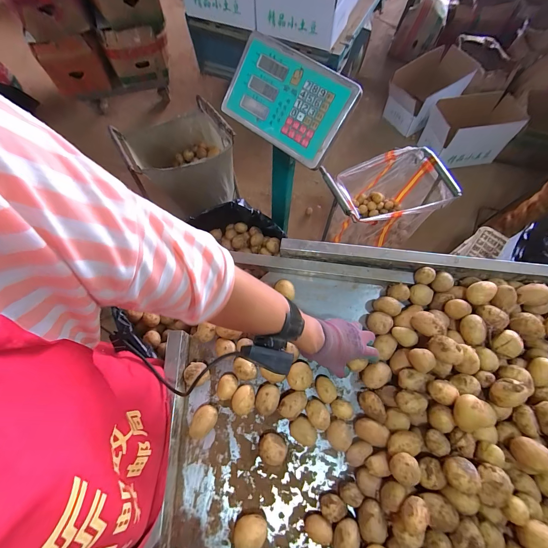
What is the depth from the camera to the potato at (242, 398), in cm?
46.9
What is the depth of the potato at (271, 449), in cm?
43.9
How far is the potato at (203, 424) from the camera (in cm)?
45.5
